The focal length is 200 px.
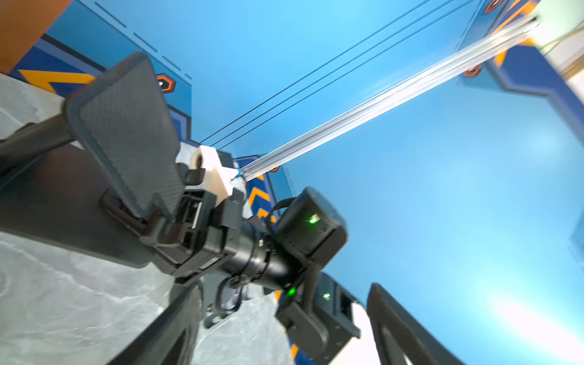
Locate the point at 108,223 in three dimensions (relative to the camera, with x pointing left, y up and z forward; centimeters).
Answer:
(13.5, -3.1, 15.6)

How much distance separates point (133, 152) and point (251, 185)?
0.683 m

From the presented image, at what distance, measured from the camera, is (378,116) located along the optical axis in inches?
25.91

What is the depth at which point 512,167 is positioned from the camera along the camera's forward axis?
0.522 m

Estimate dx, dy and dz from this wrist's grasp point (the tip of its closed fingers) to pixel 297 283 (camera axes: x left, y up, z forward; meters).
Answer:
(-0.014, -0.059, 0.136)

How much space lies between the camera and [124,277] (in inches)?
11.58

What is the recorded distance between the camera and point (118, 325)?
0.267 metres

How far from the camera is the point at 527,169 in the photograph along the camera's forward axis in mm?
513

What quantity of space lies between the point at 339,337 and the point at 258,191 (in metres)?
0.609

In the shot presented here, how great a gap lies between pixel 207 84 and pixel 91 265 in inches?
12.79

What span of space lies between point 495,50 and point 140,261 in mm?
856

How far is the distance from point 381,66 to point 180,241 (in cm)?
59.4

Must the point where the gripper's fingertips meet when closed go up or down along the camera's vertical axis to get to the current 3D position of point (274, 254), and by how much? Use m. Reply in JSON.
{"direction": "down", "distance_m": 0.027}

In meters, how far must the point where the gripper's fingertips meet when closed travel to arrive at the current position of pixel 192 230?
0.115

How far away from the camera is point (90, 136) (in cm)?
9.1

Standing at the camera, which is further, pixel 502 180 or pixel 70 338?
pixel 502 180

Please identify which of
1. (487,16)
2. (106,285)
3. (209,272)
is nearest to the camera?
(209,272)

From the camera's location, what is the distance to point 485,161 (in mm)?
543

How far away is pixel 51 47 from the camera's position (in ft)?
0.859

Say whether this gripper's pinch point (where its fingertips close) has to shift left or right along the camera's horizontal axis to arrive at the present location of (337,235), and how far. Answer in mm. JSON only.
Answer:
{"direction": "right", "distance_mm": 54}

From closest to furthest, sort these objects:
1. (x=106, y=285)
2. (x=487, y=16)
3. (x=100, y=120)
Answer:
(x=100, y=120) < (x=106, y=285) < (x=487, y=16)

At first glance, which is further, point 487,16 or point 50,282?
point 487,16

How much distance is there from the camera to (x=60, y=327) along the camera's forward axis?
222 millimetres

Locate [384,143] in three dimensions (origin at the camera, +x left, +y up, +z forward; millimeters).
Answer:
(-312, 106, 642)

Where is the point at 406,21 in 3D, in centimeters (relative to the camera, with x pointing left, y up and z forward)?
(-25.3, 31.0, 42.6)

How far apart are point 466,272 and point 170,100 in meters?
0.802

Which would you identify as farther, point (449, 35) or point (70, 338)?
point (449, 35)
